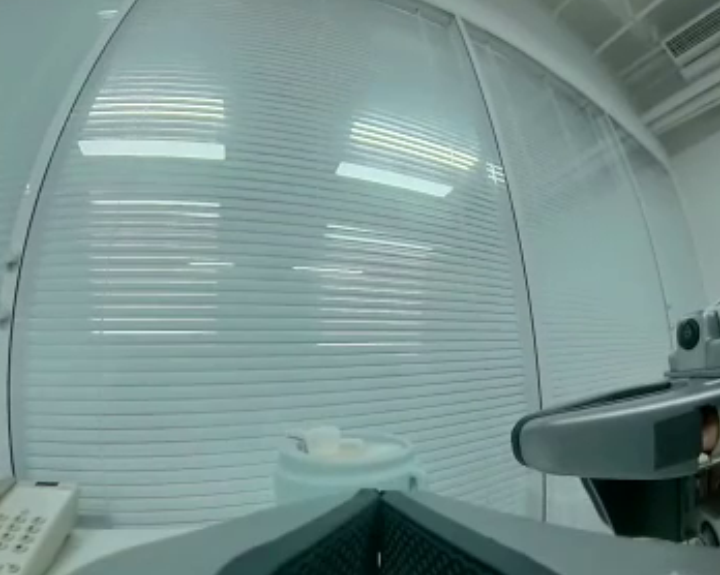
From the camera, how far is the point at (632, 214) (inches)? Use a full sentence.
In this image, the depth of the point at (632, 214) is roughly 48.7 in.
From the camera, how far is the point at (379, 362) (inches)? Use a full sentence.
In this image, the depth of the point at (379, 362) is roughly 22.9 in.
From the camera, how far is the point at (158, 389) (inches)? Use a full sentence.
In this image, the depth of the point at (158, 389) is roughly 17.3 in.
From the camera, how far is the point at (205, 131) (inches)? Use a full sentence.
In this image, the depth of the point at (205, 131) is roughly 23.3 in.
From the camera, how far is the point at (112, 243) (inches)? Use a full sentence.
In this image, the depth of the point at (112, 243) is roughly 18.6 in.
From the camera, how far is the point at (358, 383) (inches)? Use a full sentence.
In this image, the depth of the point at (358, 383) is roughly 21.9 in.
